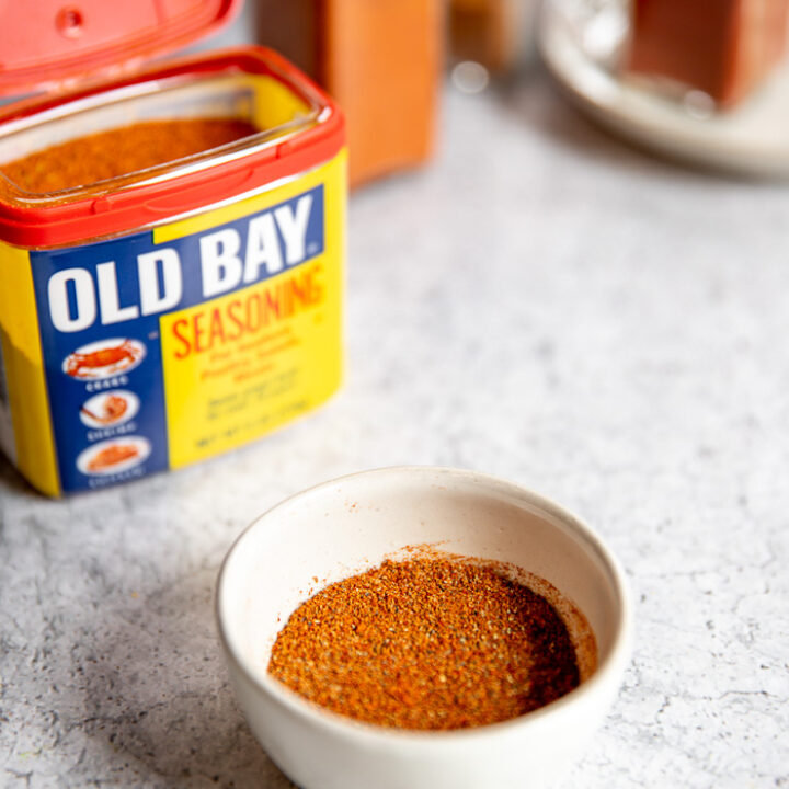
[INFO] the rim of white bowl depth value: 45 centimeters
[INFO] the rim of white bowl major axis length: 10 centimeters
